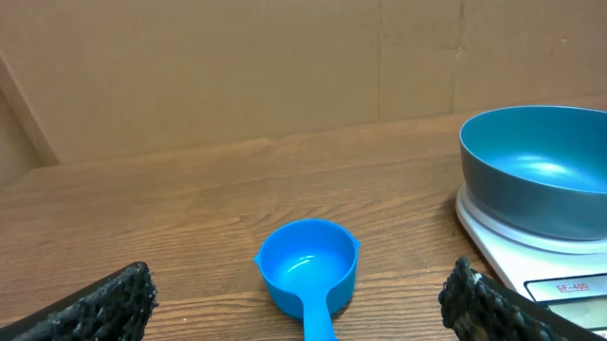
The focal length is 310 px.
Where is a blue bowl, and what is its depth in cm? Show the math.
Pixel: (306, 259)
Endpoints: (299, 317), (311, 218)
Span in the image = sqrt((311 - 299)^2 + (317 - 218)^2) = 100 px
Physical span ≈ 9.3 cm
Depth = focal length * physical span / span in the image = 310 * 9.3 / 100 = 28.8 cm
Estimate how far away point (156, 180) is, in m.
0.521
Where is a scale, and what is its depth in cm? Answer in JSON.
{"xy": [551, 268], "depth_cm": 25.5}
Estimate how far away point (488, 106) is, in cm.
61.3
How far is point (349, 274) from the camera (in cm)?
24.4
